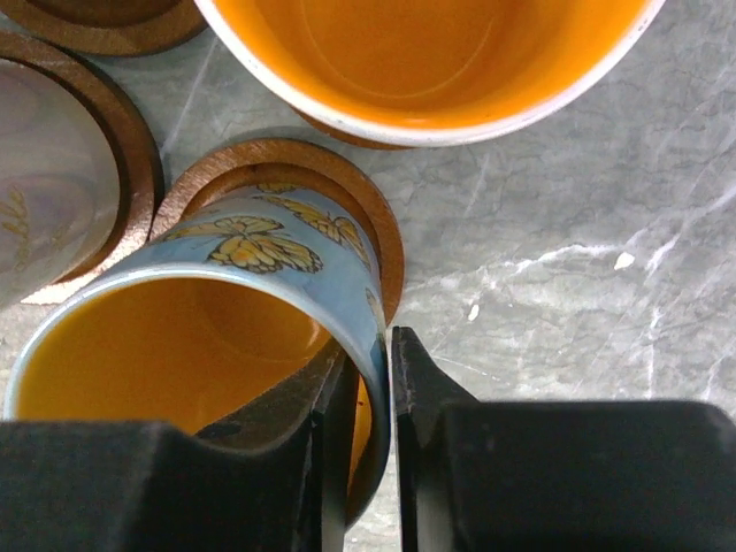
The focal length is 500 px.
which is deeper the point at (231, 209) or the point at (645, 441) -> The farther one is the point at (231, 209).
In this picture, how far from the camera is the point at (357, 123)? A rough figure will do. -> That's 0.09 m.
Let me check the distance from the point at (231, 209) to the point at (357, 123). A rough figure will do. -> Somewhere around 0.07 m.
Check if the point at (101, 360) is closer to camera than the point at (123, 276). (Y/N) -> N
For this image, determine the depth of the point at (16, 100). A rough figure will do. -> About 0.16 m from the camera.
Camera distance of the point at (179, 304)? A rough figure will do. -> 0.18 m or so.
